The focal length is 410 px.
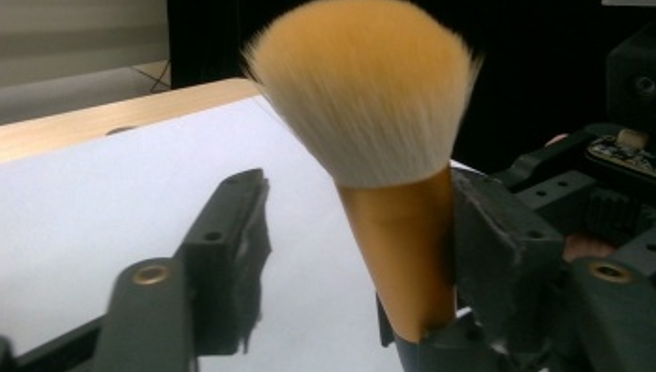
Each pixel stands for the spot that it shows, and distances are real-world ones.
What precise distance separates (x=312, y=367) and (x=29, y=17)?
1465mm

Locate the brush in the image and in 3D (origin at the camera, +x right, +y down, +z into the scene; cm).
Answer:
(359,91), at (0.5, -1.5, 6.4)

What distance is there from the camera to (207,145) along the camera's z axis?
1.340 feet

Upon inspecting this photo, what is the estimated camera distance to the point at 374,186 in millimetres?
75

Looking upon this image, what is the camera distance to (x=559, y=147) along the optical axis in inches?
6.18

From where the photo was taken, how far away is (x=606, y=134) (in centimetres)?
15.6

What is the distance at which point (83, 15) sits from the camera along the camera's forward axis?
1325 millimetres

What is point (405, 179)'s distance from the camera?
74 millimetres

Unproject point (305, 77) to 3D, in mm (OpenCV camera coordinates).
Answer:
(-4, -17, 64)

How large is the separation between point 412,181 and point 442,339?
0.136ft

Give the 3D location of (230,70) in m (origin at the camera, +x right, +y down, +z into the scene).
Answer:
(-0.348, -0.412, 1.431)

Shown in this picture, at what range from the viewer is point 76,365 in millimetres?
63

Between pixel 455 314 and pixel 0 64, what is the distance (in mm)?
1562

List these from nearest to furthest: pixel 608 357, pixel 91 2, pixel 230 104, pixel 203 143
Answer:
1. pixel 608 357
2. pixel 203 143
3. pixel 230 104
4. pixel 91 2

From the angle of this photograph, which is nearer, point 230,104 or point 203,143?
point 203,143

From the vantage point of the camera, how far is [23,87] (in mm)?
1352

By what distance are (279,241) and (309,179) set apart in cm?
9.7

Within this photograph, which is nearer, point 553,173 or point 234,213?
point 234,213
